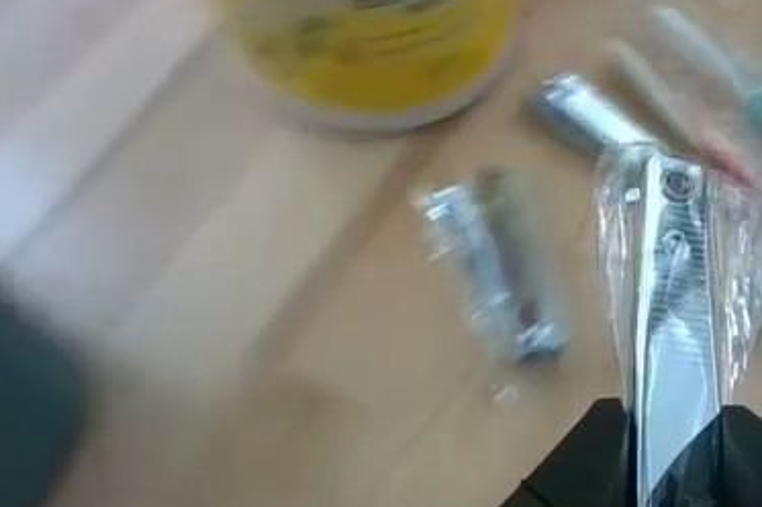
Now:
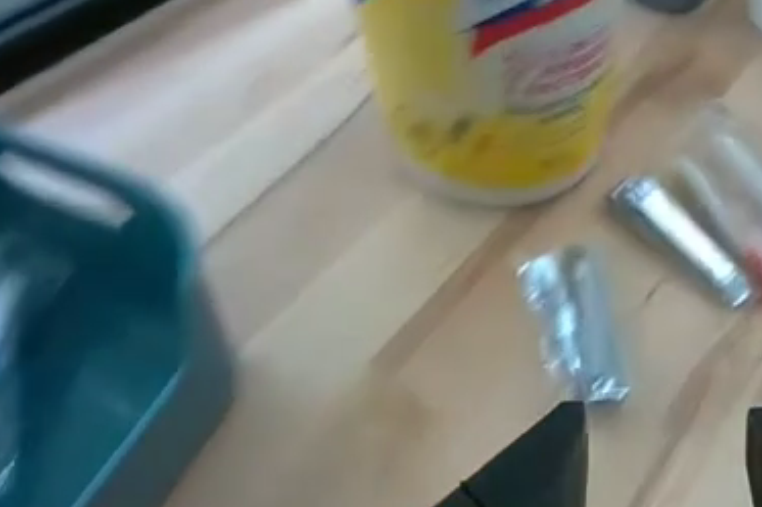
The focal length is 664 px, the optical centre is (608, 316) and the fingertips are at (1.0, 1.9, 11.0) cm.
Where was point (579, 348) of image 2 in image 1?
[504, 293]
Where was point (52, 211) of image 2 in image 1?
out of view
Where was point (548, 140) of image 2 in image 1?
[427, 35]
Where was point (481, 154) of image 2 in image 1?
[348, 66]
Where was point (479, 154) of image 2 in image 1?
[345, 67]
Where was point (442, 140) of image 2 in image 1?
[295, 54]
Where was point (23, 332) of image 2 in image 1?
out of view
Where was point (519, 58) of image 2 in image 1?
out of view
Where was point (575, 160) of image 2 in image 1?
[475, 60]
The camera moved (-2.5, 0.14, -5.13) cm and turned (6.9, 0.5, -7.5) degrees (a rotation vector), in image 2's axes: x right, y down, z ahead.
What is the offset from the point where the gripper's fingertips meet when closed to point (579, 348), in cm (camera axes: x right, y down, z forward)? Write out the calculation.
In image 1: (504, 293)
Lens distortion: small
With the camera's turn undone = (504, 293) rotated by (-6.9, -0.5, 7.5) degrees = (497, 359)
Shift in x = 497 - 579 = -82 px
Pixels from centre = 497 - 608 = -111 px
Depth = (focal length × move right - pixels from centre × move ahead) / shift = (664 × (-2.5) - (-111) × (-5.13)) / (-82) = (-1660 - 569.43) / (-82) = -2229.43 / (-82) = 27.2 cm
Right of the camera = (x - centre x) × depth / focal length = (579 - 608) × 27.2 / 664 = -1.2 cm
Down from the camera = (y - centre y) × depth / focal length = (348 - 316) × 27.2 / 664 = 1.3 cm
Offset = (right, down, depth) - fingertips = (-1.2, 1.3, 27.2) - (1.0, 1.9, 11.0) = (-2.2, -0.6, 16.2) cm
Is that point where the fingertips would close? no
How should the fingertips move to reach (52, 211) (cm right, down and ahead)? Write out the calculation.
In image 1: out of view, so can't triangulate
Depth ≈ 23.1 cm
Right of the camera ≈ -19.7 cm
Down from the camera ≈ -3.7 cm
Offset = (right, down, depth) - fingertips = (-19.7, -3.7, 23.1) - (1.0, 1.9, 11.0) = (-20.7, -5.6, 12.1) cm
Is that point where the fingertips would close? no
